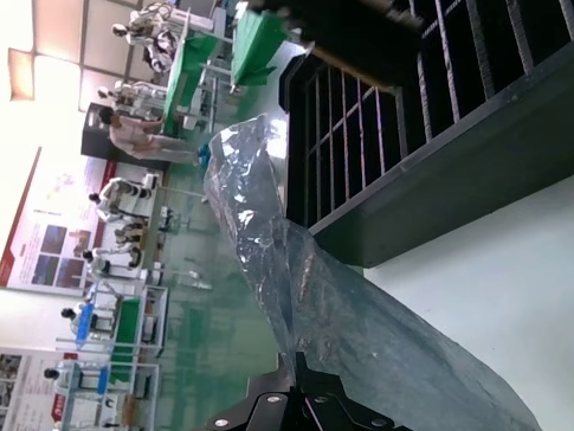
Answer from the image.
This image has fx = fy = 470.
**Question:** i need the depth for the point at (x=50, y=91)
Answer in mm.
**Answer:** 8040 mm

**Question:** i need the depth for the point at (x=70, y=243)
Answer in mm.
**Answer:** 7342 mm

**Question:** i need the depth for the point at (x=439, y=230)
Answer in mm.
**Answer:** 587 mm

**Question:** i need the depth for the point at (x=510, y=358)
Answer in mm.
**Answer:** 479 mm

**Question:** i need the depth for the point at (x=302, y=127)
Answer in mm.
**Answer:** 755 mm

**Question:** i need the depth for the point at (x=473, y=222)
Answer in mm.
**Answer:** 558 mm

